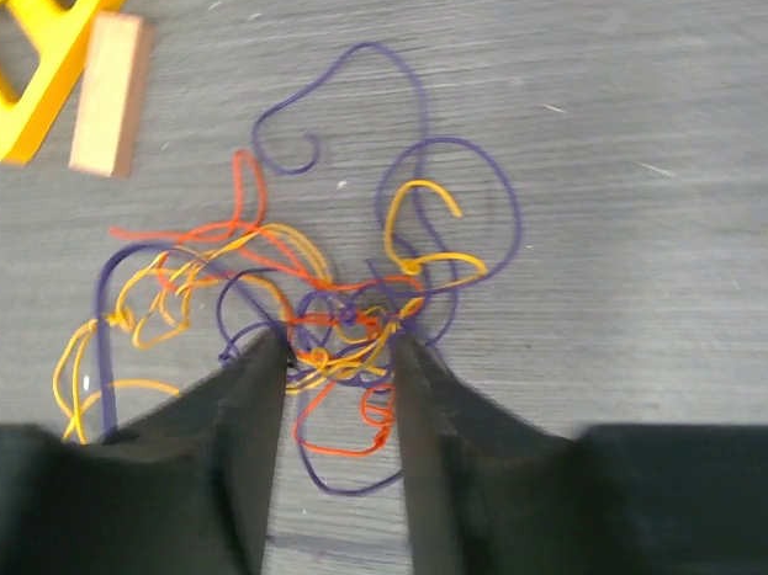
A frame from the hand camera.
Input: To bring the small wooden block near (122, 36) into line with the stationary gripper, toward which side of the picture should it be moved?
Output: Right
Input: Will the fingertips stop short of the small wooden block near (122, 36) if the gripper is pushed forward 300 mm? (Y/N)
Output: N
